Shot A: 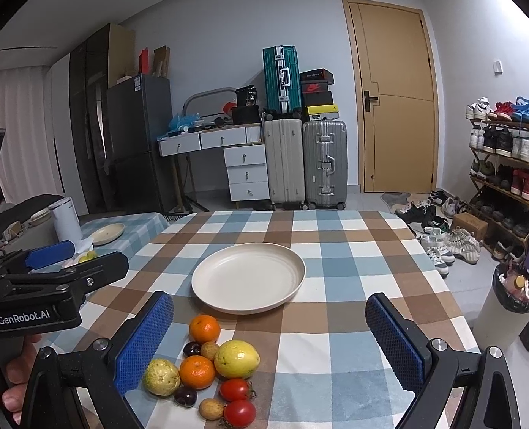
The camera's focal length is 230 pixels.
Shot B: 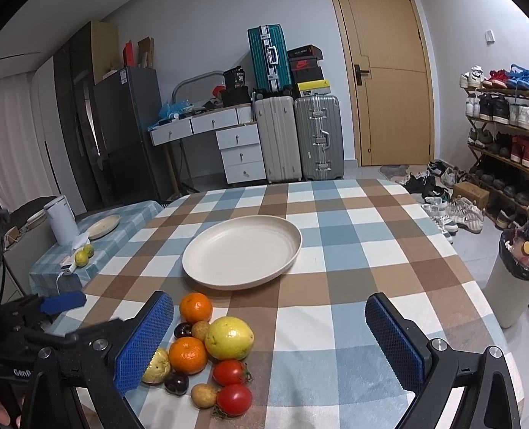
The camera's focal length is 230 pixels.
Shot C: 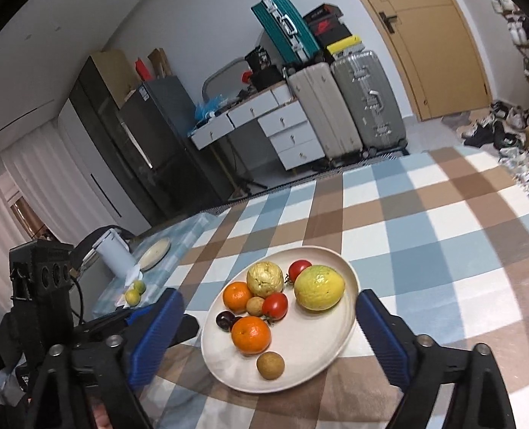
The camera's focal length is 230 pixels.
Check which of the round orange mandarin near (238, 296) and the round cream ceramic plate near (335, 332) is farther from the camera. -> round orange mandarin
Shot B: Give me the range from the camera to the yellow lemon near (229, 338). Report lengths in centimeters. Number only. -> 20
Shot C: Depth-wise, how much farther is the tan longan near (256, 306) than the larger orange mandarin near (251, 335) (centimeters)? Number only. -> 5
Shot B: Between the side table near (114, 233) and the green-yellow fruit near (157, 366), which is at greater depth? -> side table
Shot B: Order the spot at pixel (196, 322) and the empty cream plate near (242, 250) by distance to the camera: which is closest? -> spot at pixel (196, 322)
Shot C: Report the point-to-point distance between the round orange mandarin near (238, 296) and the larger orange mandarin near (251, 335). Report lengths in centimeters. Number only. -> 7
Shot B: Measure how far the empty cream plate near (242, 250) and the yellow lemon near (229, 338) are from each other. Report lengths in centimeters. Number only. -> 22
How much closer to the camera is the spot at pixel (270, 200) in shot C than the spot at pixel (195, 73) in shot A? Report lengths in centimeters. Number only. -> 181
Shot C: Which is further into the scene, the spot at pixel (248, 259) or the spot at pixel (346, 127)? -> spot at pixel (346, 127)
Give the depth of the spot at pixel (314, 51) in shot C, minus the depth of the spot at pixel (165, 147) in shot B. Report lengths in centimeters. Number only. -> -98
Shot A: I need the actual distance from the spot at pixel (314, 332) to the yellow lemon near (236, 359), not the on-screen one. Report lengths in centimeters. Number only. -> 13
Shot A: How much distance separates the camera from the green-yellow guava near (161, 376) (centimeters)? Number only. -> 19
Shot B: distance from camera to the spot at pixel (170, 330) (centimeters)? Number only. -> 26
